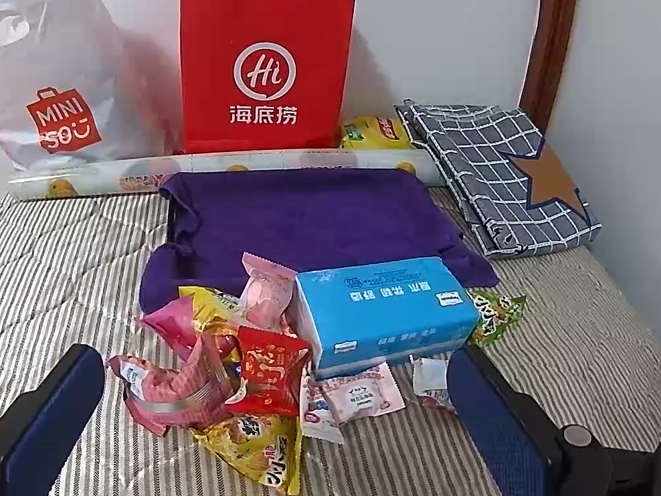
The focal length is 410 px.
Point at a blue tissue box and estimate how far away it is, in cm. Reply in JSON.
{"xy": [363, 316], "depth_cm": 32.6}
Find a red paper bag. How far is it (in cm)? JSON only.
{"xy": [263, 51], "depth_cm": 51.4}
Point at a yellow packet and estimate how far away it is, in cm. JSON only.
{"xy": [259, 446], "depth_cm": 24.8}
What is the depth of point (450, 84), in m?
0.709
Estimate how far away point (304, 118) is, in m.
0.581
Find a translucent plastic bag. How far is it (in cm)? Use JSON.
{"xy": [58, 93], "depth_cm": 45.9}
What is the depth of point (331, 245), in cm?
48.6
